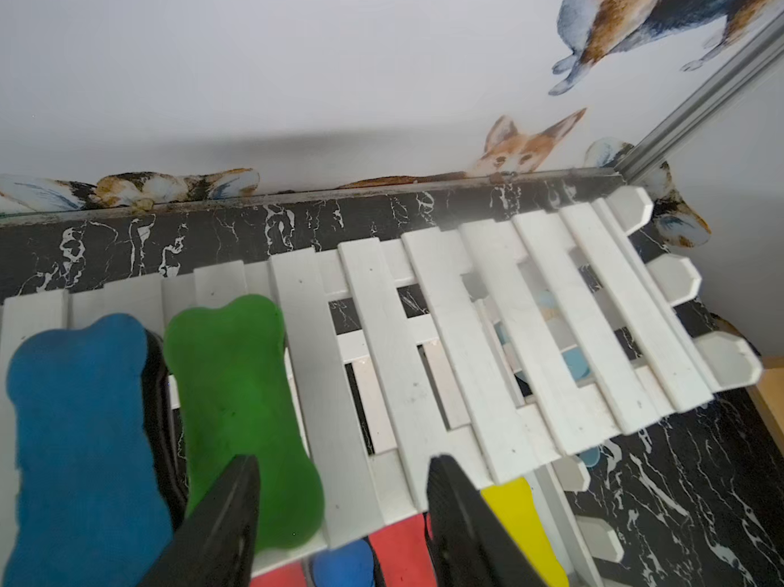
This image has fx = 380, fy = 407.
- tool tip to the blue eraser along axis: 0.008 metres
- TCP lateral offset to the blue eraser: left 0.072 metres
